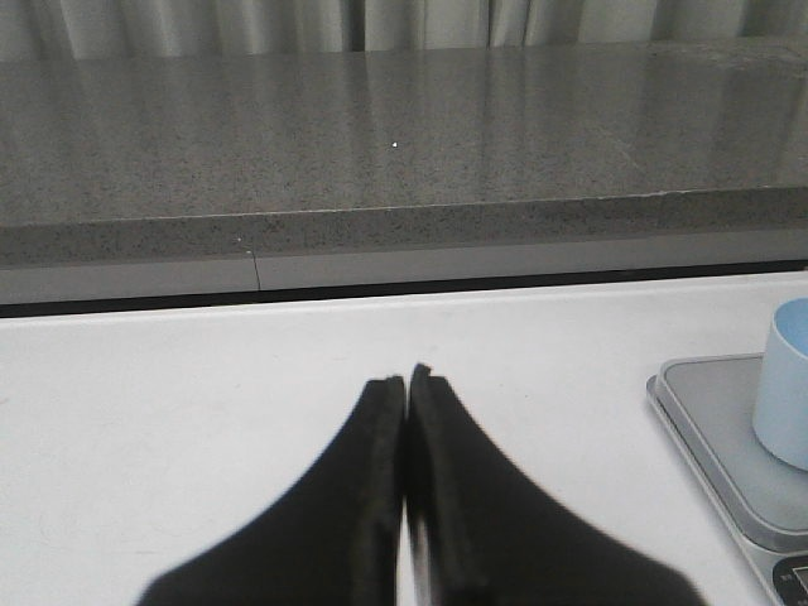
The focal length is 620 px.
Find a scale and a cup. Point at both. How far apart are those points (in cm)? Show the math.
Scale: pixel (702, 397), depth ≈ 42.3 cm
Cup: pixel (780, 404), depth ≈ 35.9 cm
Gap in the image plane ≈ 1.6 cm
Depth gap = 42.3 - 35.9 = 6.4 cm
Straight-line distance = sqrt(gap in the image plane^2 + depth gap^2) = sqrt(1.6^2 + 6.4^2) = 6.6 cm
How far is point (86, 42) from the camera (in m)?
1.049
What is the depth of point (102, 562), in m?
0.368
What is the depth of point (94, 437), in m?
0.453
